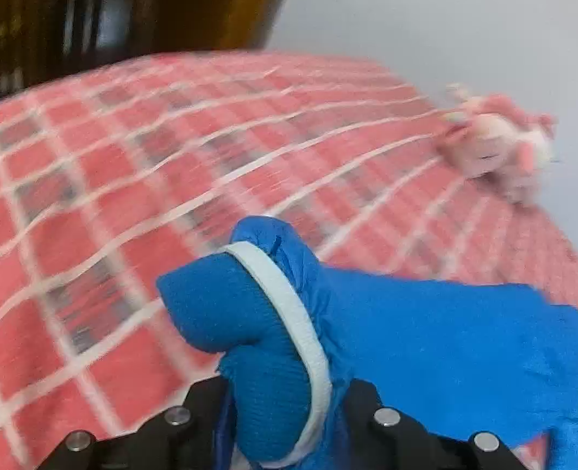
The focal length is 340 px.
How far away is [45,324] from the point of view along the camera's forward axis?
141 mm

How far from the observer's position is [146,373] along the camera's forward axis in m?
0.148

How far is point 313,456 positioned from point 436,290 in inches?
7.54

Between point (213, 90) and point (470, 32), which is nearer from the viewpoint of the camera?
point (213, 90)

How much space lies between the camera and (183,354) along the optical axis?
16.1 centimetres

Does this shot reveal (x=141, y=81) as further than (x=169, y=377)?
Yes

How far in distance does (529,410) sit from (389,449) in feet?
0.750

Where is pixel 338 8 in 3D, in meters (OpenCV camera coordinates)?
(0.205, -0.957, 1.154)

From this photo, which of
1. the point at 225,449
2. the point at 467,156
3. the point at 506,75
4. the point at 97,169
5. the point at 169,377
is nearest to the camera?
the point at 225,449

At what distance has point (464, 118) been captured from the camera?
0.411 meters

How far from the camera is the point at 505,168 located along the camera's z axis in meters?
0.474

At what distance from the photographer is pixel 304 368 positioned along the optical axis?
0.093m

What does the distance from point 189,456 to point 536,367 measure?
0.977 feet

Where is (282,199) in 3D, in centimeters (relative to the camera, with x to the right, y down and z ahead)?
(-0.5, -2.8, 26.3)

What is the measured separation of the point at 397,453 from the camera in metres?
0.058

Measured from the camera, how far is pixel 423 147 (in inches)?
18.37

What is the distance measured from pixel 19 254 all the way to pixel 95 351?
84 mm

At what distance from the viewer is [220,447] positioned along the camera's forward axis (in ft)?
0.210

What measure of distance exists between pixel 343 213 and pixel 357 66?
0.491 m

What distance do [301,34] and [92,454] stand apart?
159.1cm

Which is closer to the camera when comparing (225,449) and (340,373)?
(225,449)

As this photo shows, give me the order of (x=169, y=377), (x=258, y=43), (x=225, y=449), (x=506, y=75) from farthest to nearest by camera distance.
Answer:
(x=258, y=43) > (x=506, y=75) > (x=169, y=377) > (x=225, y=449)

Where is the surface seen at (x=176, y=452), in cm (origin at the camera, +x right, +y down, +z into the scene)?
(-2.6, 4.8, 6.0)
